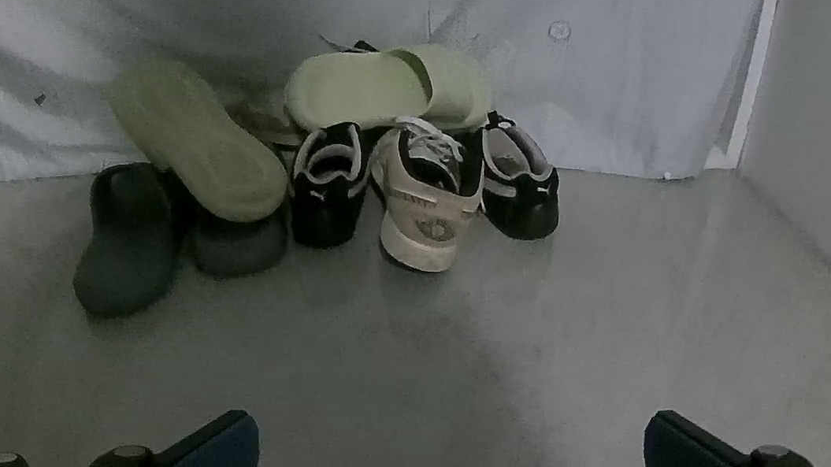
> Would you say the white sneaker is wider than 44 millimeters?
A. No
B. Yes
B.
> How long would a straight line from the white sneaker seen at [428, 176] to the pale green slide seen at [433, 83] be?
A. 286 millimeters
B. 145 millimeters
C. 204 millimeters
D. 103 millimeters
B.
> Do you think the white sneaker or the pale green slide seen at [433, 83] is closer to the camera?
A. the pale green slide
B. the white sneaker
B.
